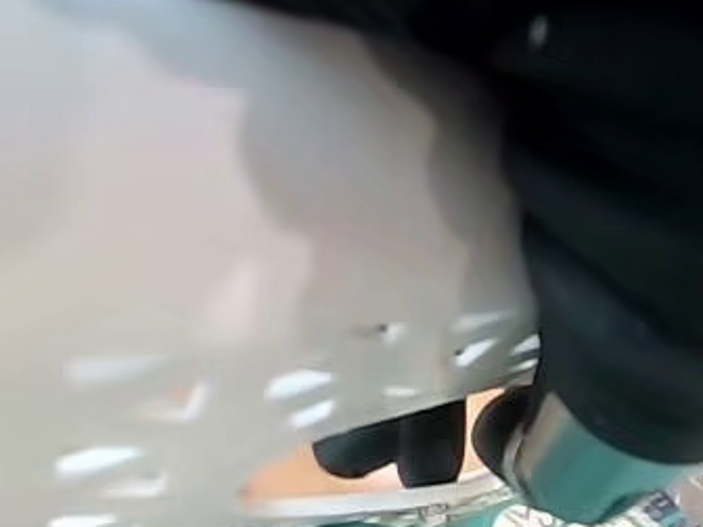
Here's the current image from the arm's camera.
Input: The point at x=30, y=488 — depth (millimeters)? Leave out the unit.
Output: 78
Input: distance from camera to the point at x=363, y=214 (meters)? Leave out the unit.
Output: 0.067
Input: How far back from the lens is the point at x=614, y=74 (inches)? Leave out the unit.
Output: 2.3
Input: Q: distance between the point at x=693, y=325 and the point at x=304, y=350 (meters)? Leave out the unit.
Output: 0.042
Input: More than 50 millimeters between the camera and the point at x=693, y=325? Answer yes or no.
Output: Yes.
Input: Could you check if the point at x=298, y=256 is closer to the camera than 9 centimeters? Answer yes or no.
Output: Yes.
